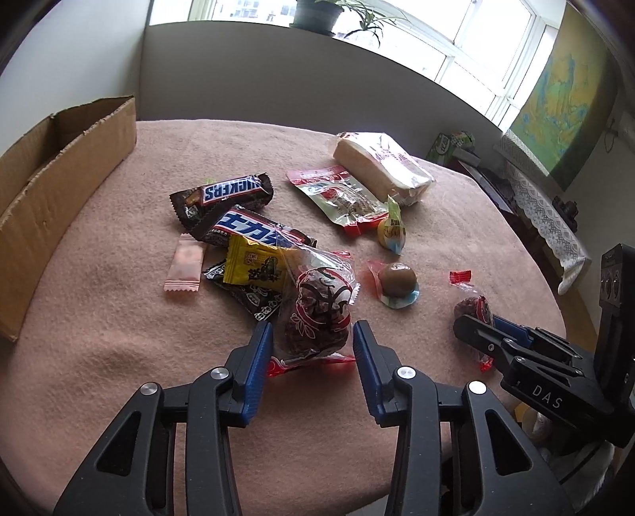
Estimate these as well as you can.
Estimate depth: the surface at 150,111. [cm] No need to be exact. about 53 centimetres
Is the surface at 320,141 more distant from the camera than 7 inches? yes
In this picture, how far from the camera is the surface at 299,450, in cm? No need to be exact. about 9 centimetres
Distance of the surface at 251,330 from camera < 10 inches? yes
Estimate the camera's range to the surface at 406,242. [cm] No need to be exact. about 23 centimetres
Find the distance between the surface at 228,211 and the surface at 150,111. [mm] about 746 millimetres
